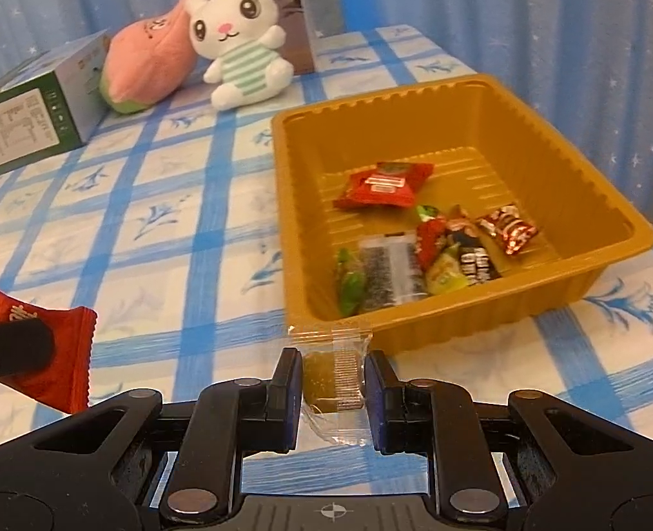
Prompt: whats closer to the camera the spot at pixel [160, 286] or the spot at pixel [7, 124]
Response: spot at pixel [160, 286]

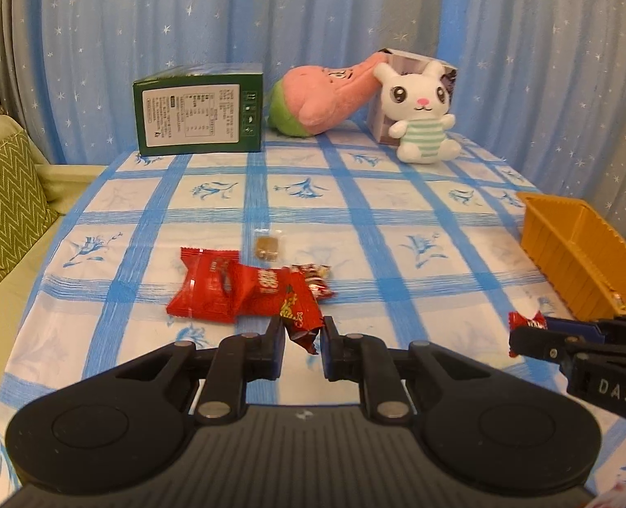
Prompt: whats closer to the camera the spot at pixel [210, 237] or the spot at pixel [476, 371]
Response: spot at pixel [476, 371]

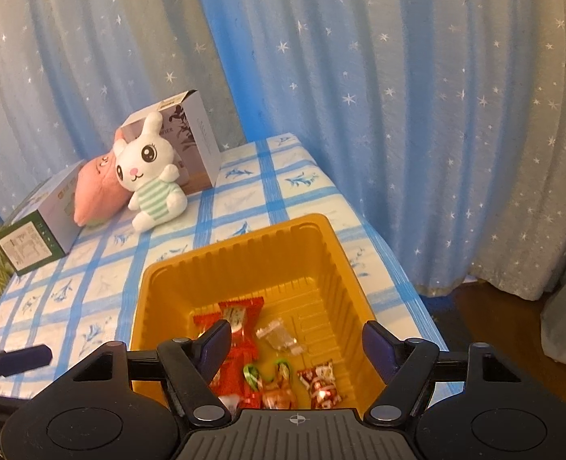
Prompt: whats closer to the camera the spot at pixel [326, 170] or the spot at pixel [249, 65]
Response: spot at pixel [249, 65]

